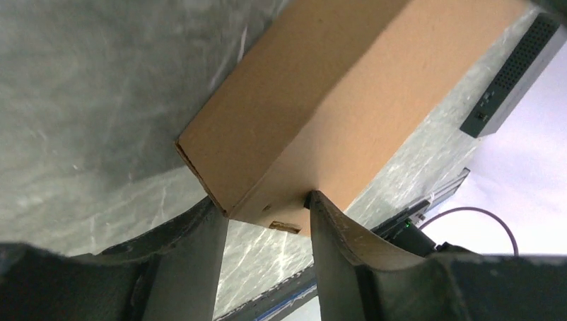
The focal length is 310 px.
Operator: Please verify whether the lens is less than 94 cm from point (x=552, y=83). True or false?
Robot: true
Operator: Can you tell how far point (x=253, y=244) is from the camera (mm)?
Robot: ~252 mm
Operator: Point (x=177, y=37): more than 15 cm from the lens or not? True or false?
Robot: false
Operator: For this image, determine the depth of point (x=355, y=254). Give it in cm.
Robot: ~7.2 cm
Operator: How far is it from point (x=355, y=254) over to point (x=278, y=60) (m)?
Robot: ~0.083 m
